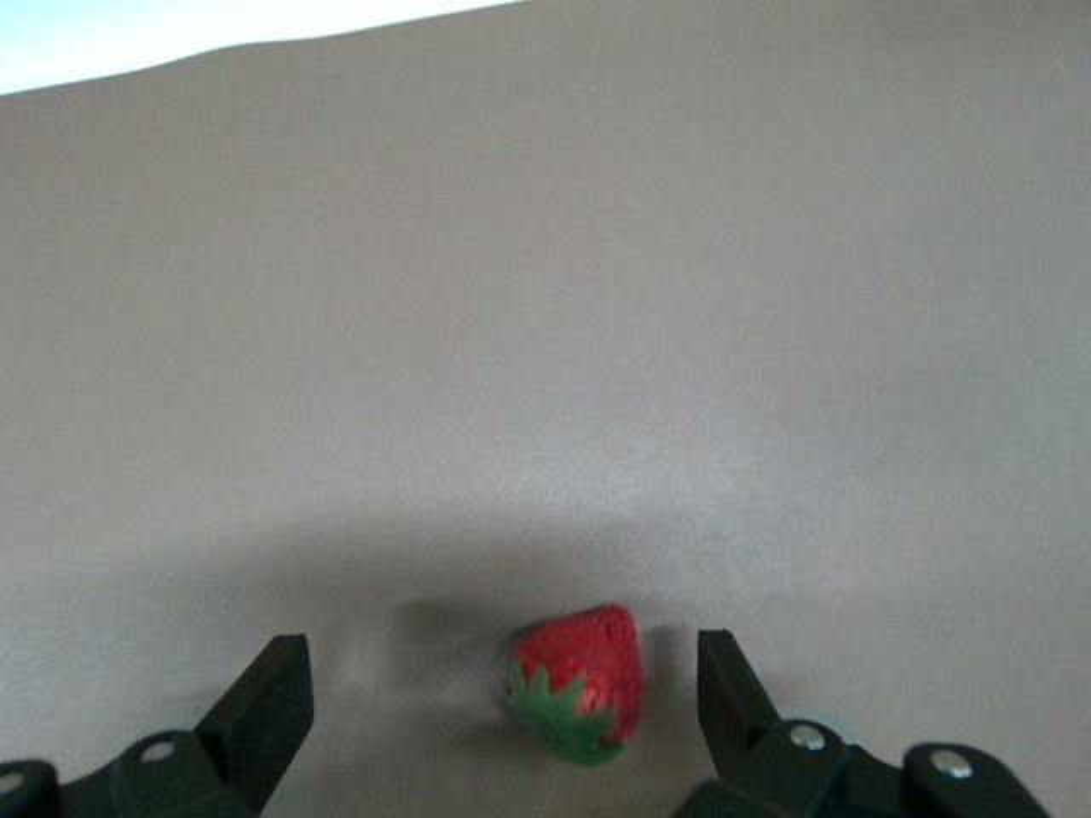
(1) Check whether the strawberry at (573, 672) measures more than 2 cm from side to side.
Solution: yes
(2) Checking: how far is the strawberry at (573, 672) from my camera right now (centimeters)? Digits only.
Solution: 14.7
